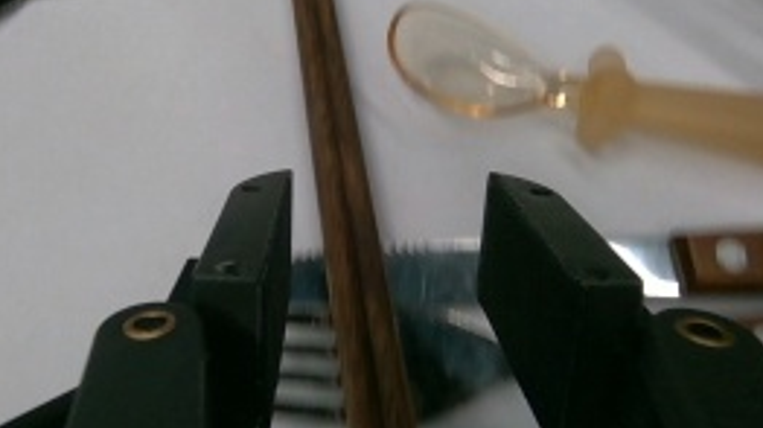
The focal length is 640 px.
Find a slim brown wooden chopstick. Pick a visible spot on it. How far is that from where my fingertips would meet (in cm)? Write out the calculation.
Where the fingertips would meet: at (375, 211), depth ~ 11.2 cm
Slim brown wooden chopstick: at (371, 353), depth ~ 13.5 cm
Ahead = object depth - fingertip depth = 13.5 - 11.2 = 2.3 cm
Right of the fingertips ~ 0.1 cm
Down from the fingertips ~ 3.2 cm
Straight-line distance = sqrt(ahead**2 + right**2 + down**2) = sqrt(2.3**2 + 0.1**2 + 3.2**2) = 3.9 cm
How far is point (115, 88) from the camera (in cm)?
17.8
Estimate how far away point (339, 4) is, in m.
0.184
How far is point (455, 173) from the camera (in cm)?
15.5
